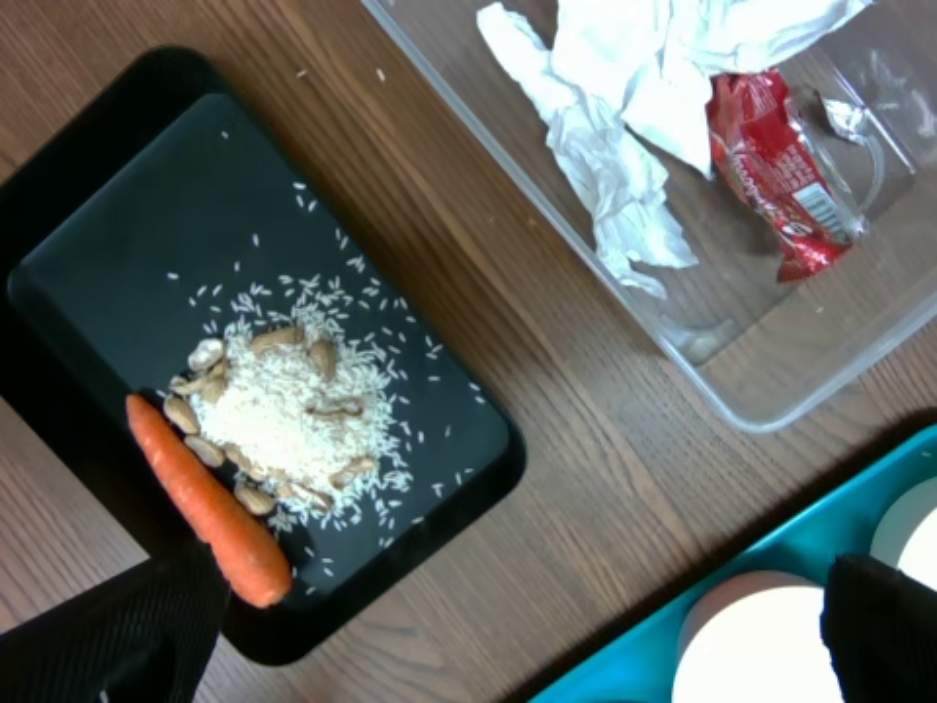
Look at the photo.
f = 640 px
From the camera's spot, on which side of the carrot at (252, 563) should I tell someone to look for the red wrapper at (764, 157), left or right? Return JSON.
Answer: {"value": "right"}
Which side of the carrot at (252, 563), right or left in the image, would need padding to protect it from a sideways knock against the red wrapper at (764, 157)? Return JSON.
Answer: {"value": "right"}
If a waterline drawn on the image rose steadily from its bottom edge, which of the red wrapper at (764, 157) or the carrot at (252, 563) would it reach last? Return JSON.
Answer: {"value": "the red wrapper"}
